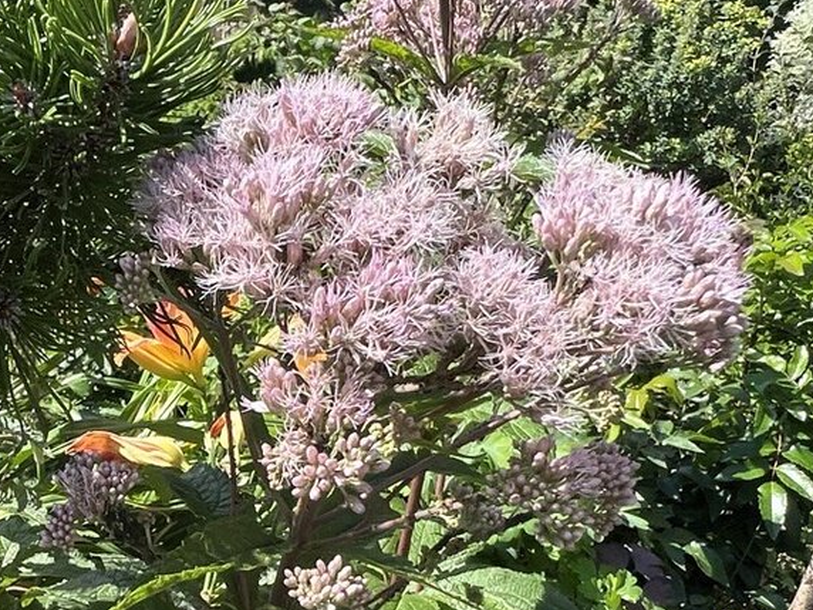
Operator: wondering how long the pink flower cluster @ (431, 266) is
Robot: 349 millimeters
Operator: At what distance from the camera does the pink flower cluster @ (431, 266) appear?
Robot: 924 millimeters
